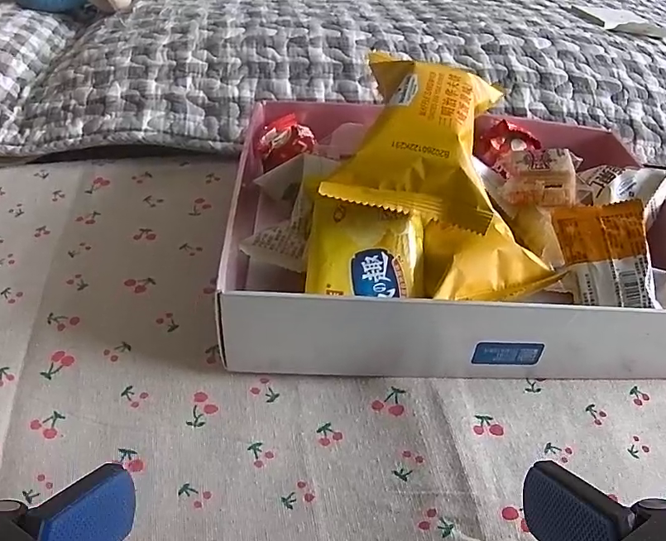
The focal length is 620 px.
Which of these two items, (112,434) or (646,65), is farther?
(646,65)

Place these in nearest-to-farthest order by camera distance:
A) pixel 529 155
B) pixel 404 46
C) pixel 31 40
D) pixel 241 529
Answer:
1. pixel 241 529
2. pixel 529 155
3. pixel 404 46
4. pixel 31 40

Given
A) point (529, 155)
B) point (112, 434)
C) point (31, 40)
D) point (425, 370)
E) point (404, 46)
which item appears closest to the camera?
point (112, 434)

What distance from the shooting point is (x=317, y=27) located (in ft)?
1.55

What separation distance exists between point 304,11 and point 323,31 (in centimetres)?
6.6

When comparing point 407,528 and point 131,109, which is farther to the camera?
point 131,109

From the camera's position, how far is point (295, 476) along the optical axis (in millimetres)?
238

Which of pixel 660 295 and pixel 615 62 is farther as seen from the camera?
pixel 615 62

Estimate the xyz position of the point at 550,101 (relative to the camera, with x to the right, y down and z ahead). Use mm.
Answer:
(165, -131, 440)

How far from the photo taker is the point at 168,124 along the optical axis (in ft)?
1.35

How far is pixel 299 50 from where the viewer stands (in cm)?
44.9

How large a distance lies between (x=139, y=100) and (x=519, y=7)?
1.259ft

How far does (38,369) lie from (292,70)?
0.915ft

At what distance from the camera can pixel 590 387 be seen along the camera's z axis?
0.28 metres

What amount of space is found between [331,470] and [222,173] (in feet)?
0.78

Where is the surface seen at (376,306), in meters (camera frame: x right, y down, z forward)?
(0.017, 0.014, 0.248)

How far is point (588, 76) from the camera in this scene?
0.45 m

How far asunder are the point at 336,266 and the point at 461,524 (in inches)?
4.82

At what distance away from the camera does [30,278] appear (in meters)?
0.32

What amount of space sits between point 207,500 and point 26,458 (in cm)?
8.3

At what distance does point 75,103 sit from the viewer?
1.388 ft

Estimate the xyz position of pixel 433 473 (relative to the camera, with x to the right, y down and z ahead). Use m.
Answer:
(0.041, 0.081, 0.236)

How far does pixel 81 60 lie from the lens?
464 millimetres
